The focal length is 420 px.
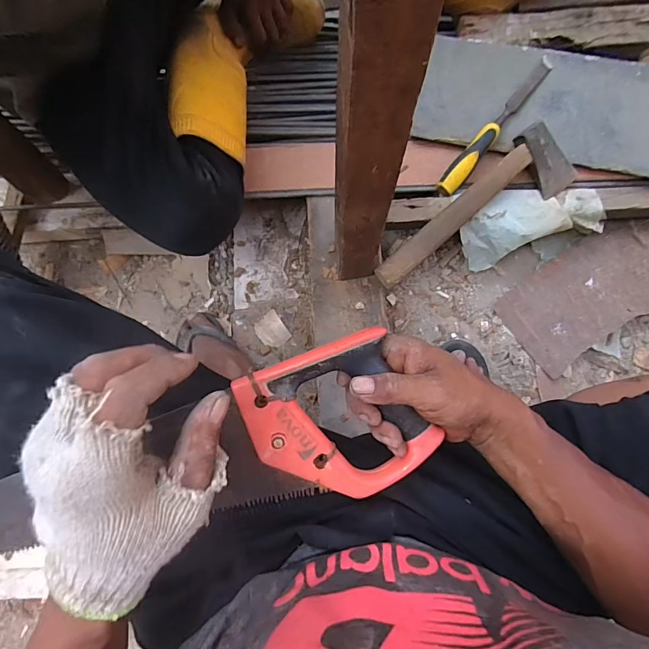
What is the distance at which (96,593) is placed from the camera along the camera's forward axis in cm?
22.0

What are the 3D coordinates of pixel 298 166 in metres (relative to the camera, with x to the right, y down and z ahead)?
(-0.043, -0.261, 0.691)

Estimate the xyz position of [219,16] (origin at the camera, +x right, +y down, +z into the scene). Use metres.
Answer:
(-0.171, -0.501, 0.682)

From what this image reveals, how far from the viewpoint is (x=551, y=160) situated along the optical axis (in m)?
0.621

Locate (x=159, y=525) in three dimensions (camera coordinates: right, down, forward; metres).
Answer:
(-0.085, 0.104, 0.217)

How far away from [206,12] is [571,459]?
80.1 cm

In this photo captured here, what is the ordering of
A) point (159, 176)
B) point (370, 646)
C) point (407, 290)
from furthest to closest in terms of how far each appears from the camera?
point (407, 290) → point (159, 176) → point (370, 646)

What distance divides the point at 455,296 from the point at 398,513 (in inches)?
18.11

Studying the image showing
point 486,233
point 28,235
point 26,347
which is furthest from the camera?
point 28,235

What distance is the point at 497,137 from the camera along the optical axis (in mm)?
635

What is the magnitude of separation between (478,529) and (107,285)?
747 mm

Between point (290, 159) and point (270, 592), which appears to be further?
point (290, 159)

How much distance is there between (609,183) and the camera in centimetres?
63.9

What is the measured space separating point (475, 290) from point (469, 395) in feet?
1.478

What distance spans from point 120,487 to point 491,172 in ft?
1.986

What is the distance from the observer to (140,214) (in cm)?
53.6

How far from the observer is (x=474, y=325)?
71.7 cm

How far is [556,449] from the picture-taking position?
33.3 centimetres

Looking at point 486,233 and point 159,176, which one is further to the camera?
point 486,233

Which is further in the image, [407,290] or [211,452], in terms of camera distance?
[407,290]

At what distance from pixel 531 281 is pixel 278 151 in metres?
0.481

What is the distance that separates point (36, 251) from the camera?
831 mm

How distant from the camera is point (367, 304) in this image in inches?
25.01
